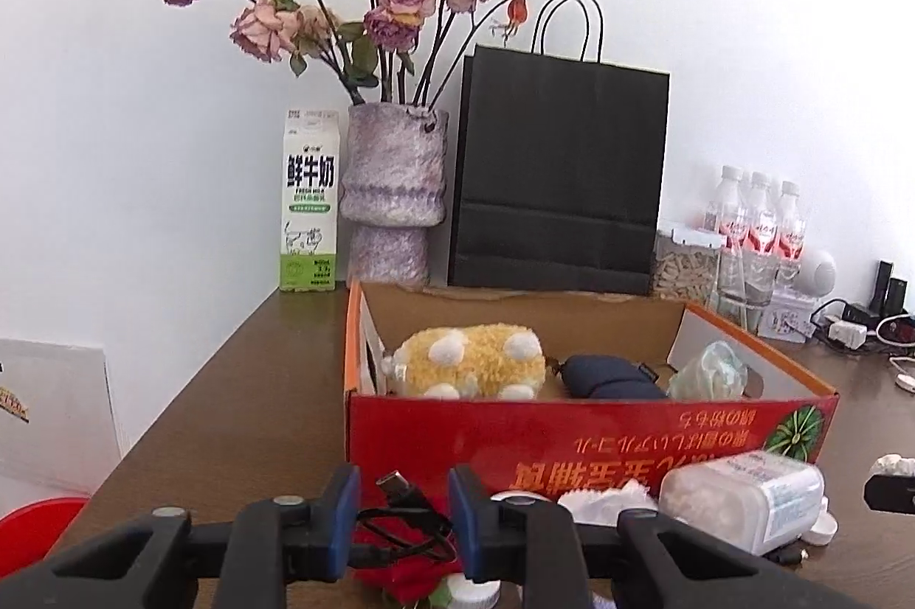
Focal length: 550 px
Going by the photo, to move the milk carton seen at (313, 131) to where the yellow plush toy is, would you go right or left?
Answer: right
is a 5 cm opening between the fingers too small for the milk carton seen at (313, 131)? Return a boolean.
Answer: true
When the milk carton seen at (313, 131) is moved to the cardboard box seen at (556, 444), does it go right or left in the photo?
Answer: right
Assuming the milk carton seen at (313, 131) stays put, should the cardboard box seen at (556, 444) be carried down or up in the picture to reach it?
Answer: up
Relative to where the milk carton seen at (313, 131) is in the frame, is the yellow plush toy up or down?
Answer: down
